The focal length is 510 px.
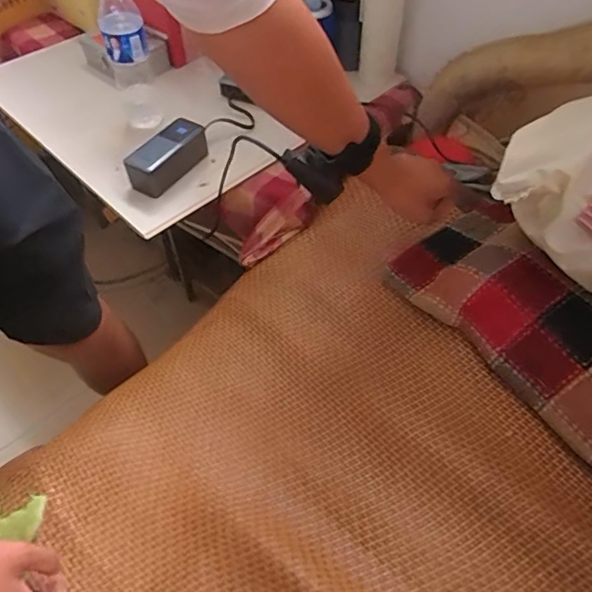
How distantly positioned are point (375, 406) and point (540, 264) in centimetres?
25.2

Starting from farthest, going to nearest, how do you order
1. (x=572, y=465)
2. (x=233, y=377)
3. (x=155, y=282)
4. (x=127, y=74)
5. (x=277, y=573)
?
(x=155, y=282), (x=127, y=74), (x=233, y=377), (x=572, y=465), (x=277, y=573)

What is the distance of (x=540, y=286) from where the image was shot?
22.38 inches

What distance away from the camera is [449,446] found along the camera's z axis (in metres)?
0.535

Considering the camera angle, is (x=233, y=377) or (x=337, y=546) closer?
(x=337, y=546)

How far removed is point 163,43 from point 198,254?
61.0cm

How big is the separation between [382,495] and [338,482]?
4.6 centimetres

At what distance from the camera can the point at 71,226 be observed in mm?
591

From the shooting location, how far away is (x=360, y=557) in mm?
493

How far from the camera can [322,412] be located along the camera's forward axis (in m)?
0.585

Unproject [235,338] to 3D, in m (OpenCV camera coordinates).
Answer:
(-0.081, 0.057, 0.674)

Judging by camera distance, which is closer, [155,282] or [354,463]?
[354,463]

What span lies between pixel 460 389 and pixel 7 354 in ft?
3.809

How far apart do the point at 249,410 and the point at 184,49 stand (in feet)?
2.259

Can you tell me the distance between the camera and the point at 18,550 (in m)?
0.419

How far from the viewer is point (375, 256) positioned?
69.9cm

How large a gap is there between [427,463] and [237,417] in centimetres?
22.2

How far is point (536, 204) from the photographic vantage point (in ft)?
1.672

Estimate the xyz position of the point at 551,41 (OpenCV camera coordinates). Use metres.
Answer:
(0.356, -0.354, 0.704)

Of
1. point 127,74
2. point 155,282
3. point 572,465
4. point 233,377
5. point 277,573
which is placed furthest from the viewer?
point 155,282

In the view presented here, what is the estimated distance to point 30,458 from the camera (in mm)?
587

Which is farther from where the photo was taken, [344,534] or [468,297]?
[468,297]

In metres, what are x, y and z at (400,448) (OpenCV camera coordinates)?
(0.112, 0.165, 0.545)
